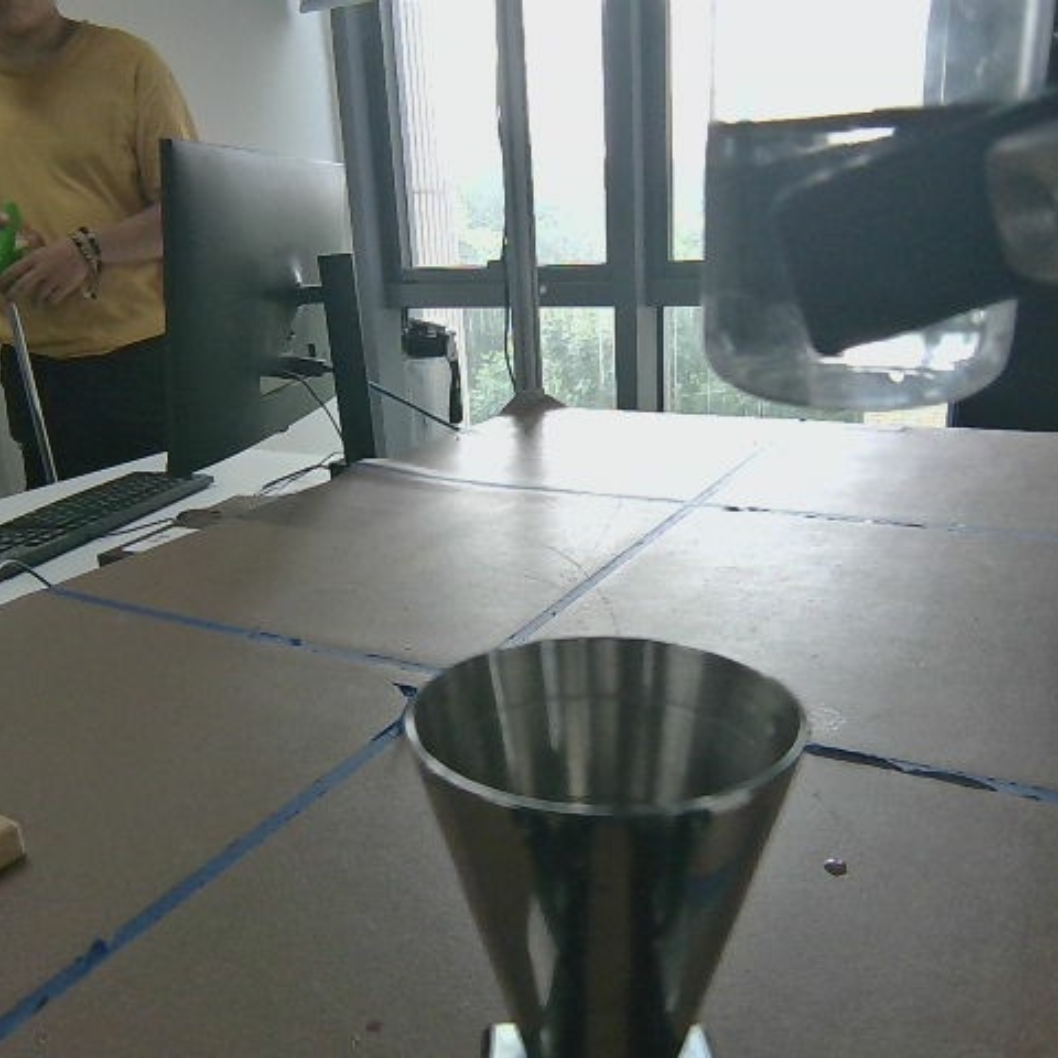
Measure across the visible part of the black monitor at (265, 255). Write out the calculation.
Actual size ~ 31.0 cm
Endpoints: (263, 153), (270, 435)
Size in the image = sqrt((270 - 263)**2 + (435 - 153)**2) = 282 px
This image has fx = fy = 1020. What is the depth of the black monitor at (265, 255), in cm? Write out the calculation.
Depth = focal length * actual size / size in the image = 1020 * 31.0 / 282 = 112.1 cm
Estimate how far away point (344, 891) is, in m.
0.434
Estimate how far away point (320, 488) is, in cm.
108.1
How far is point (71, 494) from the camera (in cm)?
144.6
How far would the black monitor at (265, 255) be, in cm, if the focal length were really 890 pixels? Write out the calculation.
Depth = focal length * actual size / size in the image = 890 * 31.0 / 282 = 97.8 cm
